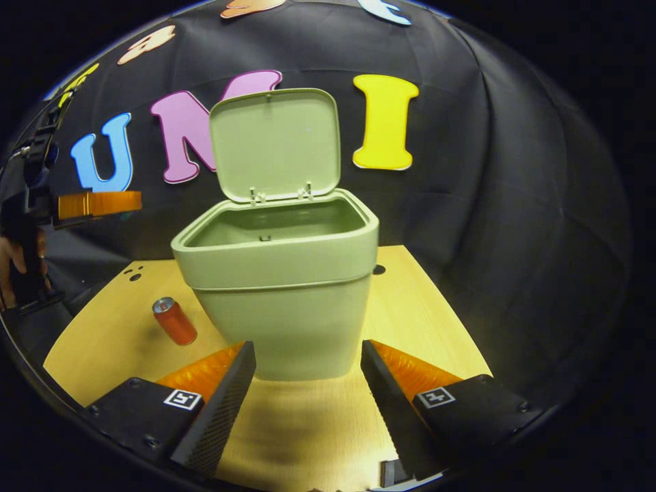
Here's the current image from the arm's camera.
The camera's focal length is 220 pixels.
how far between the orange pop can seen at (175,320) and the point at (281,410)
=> 0.270m.
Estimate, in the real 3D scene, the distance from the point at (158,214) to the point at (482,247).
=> 1.039m.
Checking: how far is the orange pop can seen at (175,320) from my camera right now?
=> 0.320m.
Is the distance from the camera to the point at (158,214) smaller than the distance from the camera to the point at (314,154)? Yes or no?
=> No.
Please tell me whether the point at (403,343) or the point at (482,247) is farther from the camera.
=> The point at (482,247).
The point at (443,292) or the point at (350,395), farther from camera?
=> The point at (443,292).
